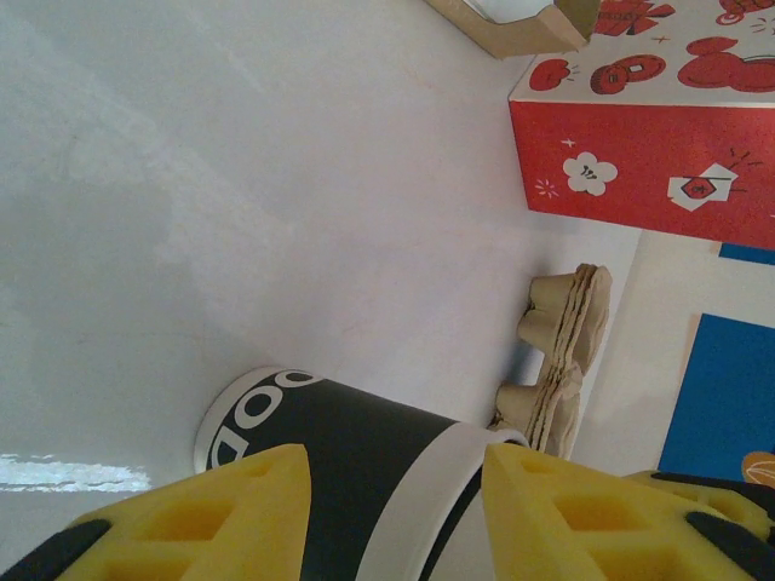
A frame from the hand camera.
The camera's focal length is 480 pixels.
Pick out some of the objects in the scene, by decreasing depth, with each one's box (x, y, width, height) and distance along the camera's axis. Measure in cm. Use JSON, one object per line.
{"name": "blue card", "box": [719, 243, 56, 22], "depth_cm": 84.1}
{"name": "blue card", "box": [659, 315, 116, 166], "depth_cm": 75.7}
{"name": "cardboard box", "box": [510, 0, 265, 248], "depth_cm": 28.5}
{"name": "cardboard box", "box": [426, 0, 173, 59], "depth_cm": 25.4}
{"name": "cardboard cup carrier", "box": [195, 368, 329, 213], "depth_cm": 12.3}

